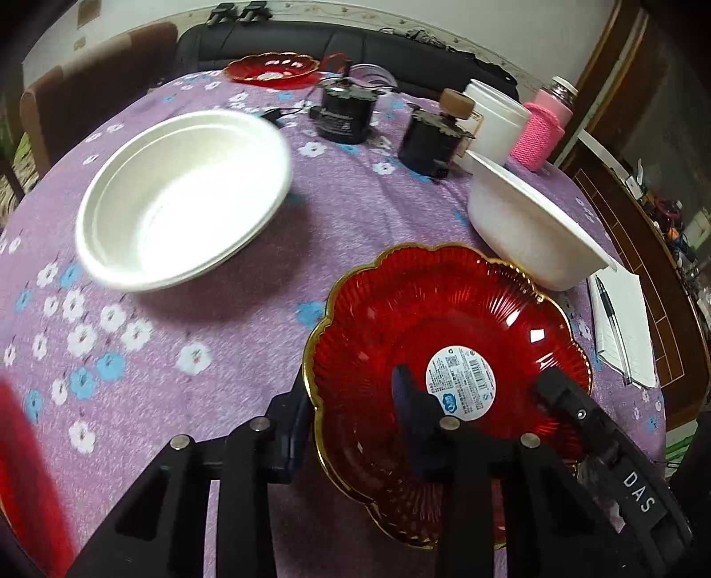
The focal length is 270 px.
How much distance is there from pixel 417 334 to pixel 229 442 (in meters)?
0.108

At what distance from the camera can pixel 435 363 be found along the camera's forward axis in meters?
0.140

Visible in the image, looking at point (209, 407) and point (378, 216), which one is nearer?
point (209, 407)

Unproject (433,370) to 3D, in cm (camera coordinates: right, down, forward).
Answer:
(4.2, 3.8, 13.8)

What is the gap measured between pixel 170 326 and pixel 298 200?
123mm

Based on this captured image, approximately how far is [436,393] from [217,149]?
0.199m

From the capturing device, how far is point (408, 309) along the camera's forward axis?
145 millimetres

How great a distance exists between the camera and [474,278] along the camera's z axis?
0.156 metres

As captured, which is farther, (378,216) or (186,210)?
(378,216)

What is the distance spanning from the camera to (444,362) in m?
0.141

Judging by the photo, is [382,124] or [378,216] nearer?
[378,216]

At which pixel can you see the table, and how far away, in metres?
[249, 338], 0.130 metres

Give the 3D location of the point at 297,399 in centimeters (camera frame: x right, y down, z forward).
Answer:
(-2.0, 3.5, 9.1)

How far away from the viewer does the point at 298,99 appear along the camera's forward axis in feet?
0.961

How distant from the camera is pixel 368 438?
103 millimetres

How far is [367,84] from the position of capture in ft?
0.726

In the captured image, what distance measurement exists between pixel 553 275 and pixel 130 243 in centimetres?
27.8

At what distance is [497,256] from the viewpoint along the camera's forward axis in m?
0.204

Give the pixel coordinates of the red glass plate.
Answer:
(449, 356)
